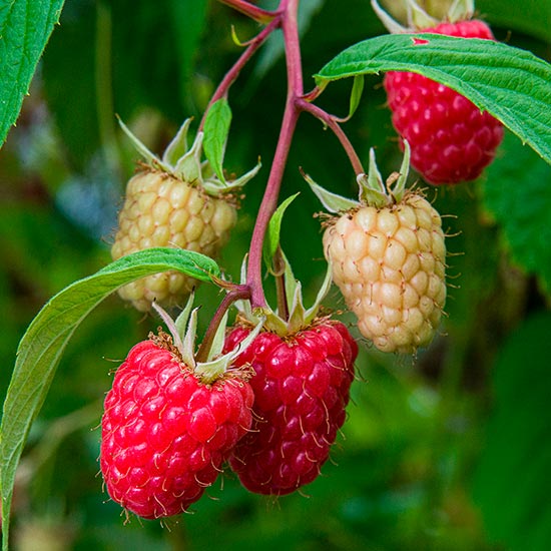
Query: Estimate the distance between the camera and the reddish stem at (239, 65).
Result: 22.4cm
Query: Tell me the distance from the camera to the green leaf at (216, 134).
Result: 21.7cm
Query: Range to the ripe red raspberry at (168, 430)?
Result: 19.5cm
